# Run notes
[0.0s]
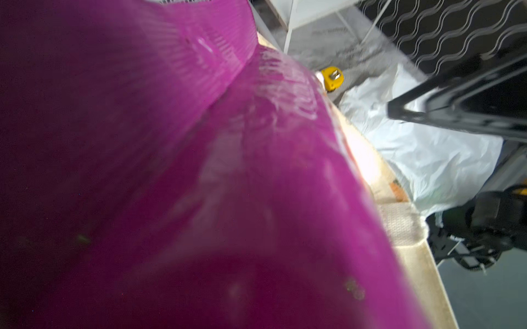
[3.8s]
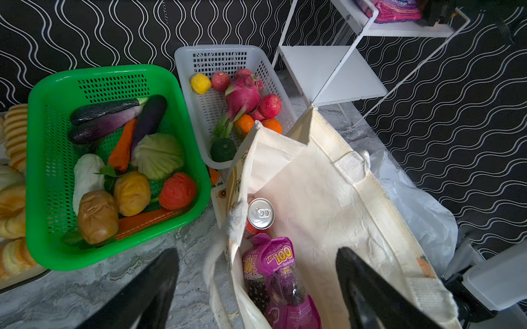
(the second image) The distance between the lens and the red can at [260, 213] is 346 mm.
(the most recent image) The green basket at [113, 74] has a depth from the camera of 423 mm.
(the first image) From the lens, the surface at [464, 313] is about 374 mm away.
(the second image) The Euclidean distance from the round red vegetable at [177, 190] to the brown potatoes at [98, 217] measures 124 mm.
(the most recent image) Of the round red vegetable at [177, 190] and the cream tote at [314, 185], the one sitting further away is the round red vegetable.
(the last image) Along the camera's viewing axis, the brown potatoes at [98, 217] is 302 mm out.
